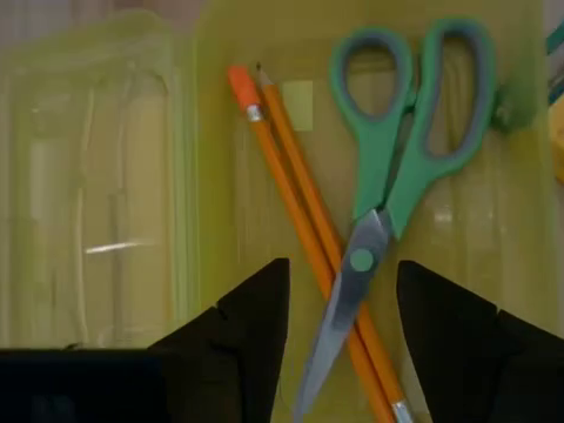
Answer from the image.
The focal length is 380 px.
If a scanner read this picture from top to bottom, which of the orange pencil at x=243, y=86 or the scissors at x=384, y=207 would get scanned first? the orange pencil
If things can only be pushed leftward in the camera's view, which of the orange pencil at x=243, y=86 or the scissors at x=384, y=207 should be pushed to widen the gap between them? the orange pencil
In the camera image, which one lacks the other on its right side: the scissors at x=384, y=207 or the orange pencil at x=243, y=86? the scissors
